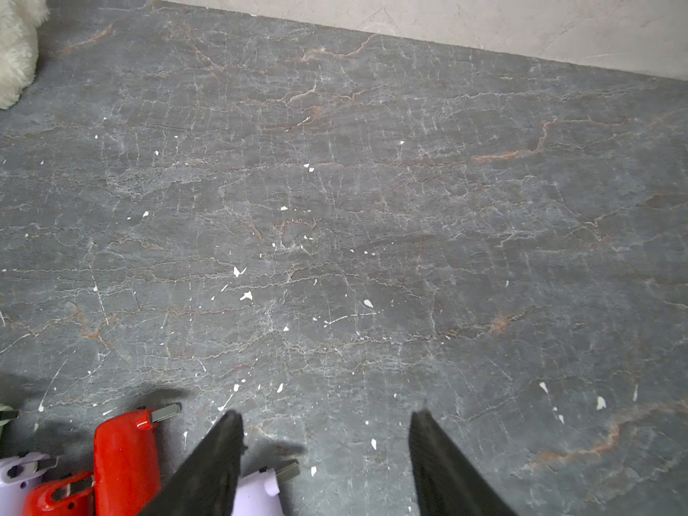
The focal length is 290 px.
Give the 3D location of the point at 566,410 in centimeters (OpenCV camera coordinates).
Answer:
(18.5, 11.8, 25.0)

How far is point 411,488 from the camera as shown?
0.224 m

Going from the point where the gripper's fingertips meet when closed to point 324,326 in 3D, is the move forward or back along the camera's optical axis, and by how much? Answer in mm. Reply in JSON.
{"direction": "forward", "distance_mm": 162}

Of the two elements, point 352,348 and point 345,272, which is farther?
point 345,272

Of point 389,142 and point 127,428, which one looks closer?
point 127,428

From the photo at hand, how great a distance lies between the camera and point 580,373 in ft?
0.854

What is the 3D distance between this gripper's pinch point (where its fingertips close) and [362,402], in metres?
0.158

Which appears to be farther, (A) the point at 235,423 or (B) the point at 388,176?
(B) the point at 388,176

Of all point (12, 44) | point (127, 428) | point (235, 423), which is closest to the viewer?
point (235, 423)

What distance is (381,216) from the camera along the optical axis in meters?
0.295

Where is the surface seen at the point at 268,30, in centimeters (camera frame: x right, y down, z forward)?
(-9.9, -27.4, 36.9)

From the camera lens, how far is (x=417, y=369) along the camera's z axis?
25.1 centimetres

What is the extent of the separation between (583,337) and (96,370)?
1.393 ft

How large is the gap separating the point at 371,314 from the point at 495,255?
13.6cm

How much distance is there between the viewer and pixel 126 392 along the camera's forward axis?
229 millimetres

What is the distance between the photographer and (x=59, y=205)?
0.902 feet

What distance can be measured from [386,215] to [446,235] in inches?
2.47

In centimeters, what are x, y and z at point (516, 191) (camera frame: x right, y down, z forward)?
(18.1, -6.5, 31.5)

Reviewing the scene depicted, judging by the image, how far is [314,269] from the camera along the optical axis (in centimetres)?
27.2

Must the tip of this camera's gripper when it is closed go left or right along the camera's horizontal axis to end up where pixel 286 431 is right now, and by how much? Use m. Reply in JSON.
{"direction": "left", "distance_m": 0.043}

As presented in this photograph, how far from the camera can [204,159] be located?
0.302m

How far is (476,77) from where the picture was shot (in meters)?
0.364

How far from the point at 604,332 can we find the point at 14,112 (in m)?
0.644

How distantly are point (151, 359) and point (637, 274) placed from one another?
455 mm

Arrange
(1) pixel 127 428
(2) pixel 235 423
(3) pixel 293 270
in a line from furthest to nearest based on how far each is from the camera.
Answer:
(3) pixel 293 270 > (1) pixel 127 428 > (2) pixel 235 423

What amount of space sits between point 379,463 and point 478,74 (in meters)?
0.411

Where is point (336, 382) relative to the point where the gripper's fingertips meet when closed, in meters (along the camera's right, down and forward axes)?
(-0.003, 0.047, 0.148)
